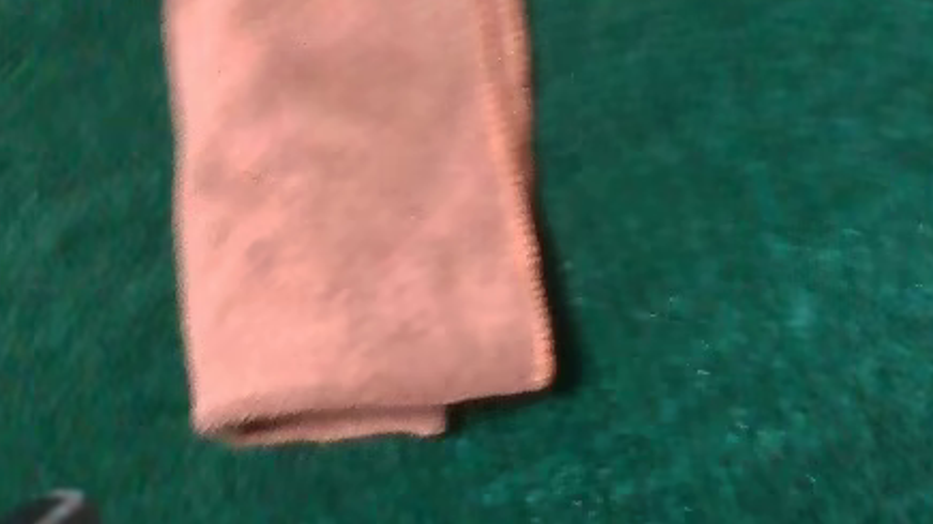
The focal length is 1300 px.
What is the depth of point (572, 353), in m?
0.376
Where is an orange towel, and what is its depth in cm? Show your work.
Location: (347, 127)
Edges: (171, 112), (530, 96)
Size in the image = √((530 - 171)² + (112 - 96)²) = 359 px
Actual size ≈ 10.0 cm
Depth = focal length × actual size / size in the image = 1300 × 10.0 / 359 = 36.2 cm
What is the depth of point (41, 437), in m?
0.370
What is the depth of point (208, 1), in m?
0.357
